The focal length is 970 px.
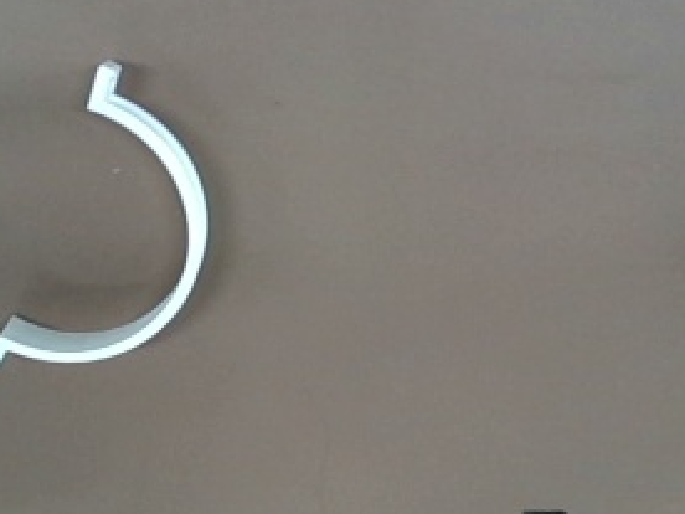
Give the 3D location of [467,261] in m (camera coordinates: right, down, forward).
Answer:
(0.072, 0.002, 0.564)

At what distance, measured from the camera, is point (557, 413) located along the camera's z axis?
597mm

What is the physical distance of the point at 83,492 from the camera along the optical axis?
0.61 metres

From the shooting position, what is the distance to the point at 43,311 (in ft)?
1.86

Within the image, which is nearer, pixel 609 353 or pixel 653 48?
pixel 653 48

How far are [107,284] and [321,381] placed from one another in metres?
0.14

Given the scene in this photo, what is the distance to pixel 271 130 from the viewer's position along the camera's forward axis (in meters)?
0.54

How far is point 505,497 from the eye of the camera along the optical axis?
2.021 ft

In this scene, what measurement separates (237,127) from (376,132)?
0.256 feet

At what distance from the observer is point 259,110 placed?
532 mm

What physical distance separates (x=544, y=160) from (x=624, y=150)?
0.04m

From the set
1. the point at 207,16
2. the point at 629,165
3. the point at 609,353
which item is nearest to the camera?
the point at 207,16

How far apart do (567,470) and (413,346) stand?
0.13m

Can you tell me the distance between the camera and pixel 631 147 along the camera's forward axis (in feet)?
1.78

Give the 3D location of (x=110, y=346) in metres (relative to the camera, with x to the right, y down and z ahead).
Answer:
(-0.135, 0.051, 0.561)

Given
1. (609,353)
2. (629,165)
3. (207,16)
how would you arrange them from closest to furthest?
(207,16)
(629,165)
(609,353)

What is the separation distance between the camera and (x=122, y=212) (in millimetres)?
550

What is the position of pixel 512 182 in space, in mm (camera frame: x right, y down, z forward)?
(96, -43, 549)

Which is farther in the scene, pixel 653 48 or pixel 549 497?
pixel 549 497

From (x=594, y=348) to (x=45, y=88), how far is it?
35.3cm

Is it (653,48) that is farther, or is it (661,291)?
(661,291)

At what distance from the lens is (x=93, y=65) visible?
52.2cm

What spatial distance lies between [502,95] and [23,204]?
279 millimetres
